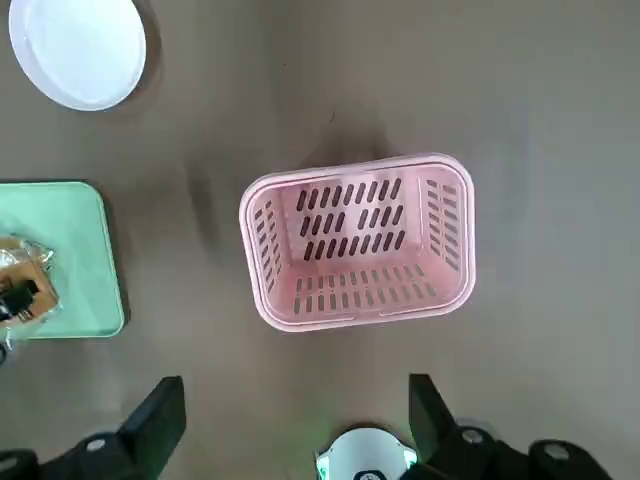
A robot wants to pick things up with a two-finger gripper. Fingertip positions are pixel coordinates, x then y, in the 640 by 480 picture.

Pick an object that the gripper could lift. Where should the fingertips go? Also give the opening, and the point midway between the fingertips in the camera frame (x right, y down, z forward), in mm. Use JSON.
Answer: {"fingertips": [[349, 154], [352, 181]], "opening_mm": 33, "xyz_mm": [35, -89, 466]}

